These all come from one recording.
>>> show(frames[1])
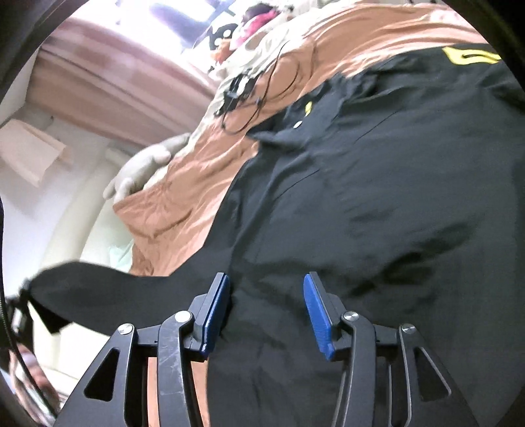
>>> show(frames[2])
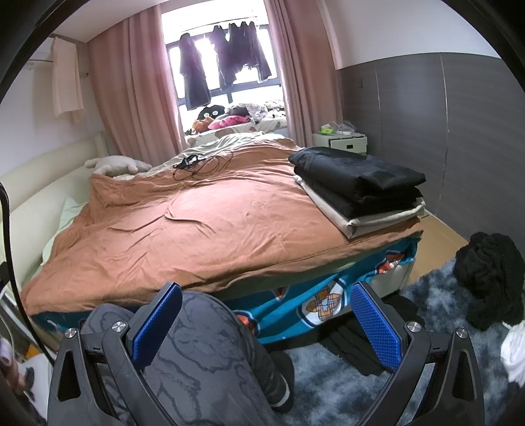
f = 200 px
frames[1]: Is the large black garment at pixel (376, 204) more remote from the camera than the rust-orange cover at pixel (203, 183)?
no
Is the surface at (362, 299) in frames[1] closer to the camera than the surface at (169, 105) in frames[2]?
yes
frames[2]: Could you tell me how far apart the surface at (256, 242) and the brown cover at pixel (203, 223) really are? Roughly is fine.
approx. 225 millimeters
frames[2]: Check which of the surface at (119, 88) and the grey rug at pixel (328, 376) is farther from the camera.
the surface at (119, 88)
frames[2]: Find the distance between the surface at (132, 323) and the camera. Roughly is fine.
approx. 69 millimeters
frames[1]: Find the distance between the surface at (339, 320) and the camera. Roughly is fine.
approx. 72 millimeters
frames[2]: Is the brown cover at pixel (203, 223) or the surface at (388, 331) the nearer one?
the surface at (388, 331)
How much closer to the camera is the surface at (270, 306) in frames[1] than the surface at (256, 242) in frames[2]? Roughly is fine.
297 millimeters
